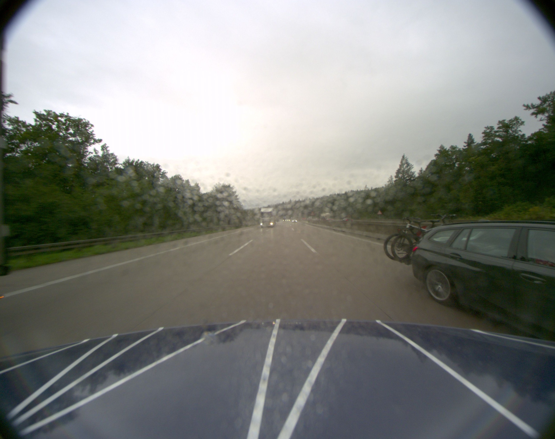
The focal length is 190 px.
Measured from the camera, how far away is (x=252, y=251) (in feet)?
34.0

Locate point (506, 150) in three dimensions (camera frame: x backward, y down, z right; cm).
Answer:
(-5277, -1922, 6174)

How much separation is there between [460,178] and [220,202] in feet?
275

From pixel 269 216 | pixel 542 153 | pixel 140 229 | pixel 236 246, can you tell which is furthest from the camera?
pixel 542 153

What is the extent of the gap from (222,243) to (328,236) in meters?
8.75

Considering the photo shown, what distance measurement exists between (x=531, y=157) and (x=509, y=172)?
701 inches

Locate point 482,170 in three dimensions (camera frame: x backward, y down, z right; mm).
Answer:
(-48021, -12622, 50233)

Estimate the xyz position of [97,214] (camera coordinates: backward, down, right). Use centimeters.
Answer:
(-1411, -53, -1314)

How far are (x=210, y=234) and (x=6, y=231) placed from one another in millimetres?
22402

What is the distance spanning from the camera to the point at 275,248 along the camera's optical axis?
11.2m

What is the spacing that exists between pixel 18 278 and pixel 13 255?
0.29m

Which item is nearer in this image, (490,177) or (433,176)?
(490,177)

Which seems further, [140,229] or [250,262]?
[140,229]

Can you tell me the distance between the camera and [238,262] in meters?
7.71

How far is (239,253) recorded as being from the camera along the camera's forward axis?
9.49m

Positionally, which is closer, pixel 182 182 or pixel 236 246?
pixel 236 246

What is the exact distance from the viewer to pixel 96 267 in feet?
24.8

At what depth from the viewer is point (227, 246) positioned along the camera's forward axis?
12601 mm

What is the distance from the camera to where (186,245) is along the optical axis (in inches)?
533

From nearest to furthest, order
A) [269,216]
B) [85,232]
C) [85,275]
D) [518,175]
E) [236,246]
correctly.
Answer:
[85,275], [236,246], [85,232], [269,216], [518,175]

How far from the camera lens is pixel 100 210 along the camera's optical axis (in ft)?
53.4

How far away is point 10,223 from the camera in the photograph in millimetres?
2399

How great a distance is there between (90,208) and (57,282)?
36.3 ft
